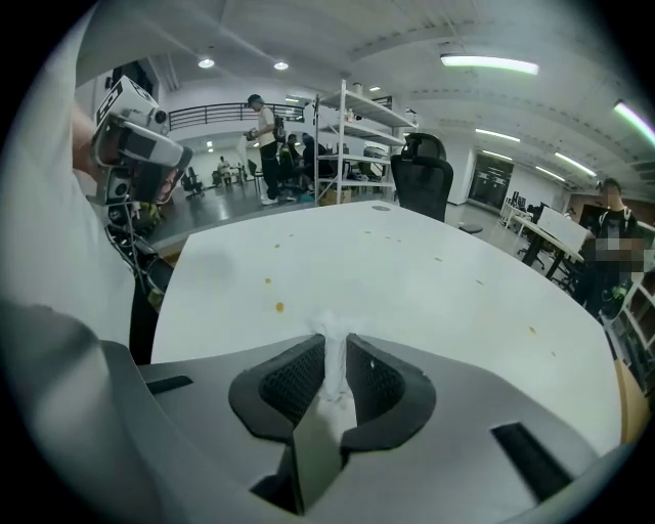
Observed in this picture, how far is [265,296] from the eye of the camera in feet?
0.499

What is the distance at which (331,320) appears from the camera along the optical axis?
0.434 ft

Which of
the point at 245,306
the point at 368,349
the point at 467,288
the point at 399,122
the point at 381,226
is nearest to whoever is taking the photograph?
the point at 368,349

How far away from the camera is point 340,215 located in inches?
14.91

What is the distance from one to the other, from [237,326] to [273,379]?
0.086 metres

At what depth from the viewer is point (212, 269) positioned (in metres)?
0.183

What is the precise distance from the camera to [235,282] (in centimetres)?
16.5

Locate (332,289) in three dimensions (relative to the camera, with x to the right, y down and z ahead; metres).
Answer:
(-0.002, 0.031, 0.166)

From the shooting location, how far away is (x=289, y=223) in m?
0.324

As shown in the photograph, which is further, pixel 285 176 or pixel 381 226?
pixel 285 176

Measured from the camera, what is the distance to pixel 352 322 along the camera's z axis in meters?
0.134

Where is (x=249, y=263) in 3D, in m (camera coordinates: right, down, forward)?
(-0.117, 0.004, 0.198)

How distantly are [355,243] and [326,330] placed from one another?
16.4 cm

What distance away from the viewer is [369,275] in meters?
0.187

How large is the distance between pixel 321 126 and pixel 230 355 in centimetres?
271.1

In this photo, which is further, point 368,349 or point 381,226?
point 381,226

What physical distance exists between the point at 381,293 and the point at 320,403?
0.118m

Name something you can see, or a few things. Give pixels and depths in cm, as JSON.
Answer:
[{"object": "white tissue", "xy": [331, 331], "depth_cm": 12.3}]
